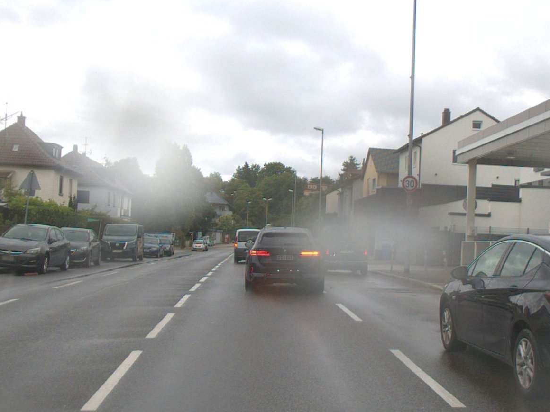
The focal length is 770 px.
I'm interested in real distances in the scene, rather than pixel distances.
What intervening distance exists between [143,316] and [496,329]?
652 cm

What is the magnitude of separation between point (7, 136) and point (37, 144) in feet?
8.16

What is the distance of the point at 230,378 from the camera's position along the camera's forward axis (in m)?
7.55

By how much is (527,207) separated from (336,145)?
1655 cm

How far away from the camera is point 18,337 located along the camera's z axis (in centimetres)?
1011

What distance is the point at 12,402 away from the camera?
6423mm

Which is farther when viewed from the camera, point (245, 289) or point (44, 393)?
point (245, 289)

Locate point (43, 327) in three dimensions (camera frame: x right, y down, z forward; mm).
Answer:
(-3288, 1658, 10856)

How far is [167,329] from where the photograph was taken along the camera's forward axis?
1077cm

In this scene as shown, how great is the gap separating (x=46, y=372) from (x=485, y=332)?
15.2ft

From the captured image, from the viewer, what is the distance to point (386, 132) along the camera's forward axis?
92.8 feet

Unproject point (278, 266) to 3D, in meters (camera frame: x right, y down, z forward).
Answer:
(0.08, 1.30, 17.13)

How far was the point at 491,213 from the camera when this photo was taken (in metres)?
40.5

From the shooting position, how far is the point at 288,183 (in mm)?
17212

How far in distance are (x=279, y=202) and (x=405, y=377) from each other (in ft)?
31.8

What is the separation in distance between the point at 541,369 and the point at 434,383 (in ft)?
3.46

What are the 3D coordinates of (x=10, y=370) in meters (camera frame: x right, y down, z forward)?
(-2.69, 1.59, 7.75)

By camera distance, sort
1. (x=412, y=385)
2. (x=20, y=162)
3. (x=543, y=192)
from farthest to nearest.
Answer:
1. (x=20, y=162)
2. (x=543, y=192)
3. (x=412, y=385)

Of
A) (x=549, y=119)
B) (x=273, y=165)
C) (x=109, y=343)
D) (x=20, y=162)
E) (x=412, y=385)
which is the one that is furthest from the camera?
(x=20, y=162)

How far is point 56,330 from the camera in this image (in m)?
10.8

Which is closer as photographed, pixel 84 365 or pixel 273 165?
pixel 84 365

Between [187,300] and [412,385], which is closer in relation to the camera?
[412,385]

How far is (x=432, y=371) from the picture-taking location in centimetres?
795
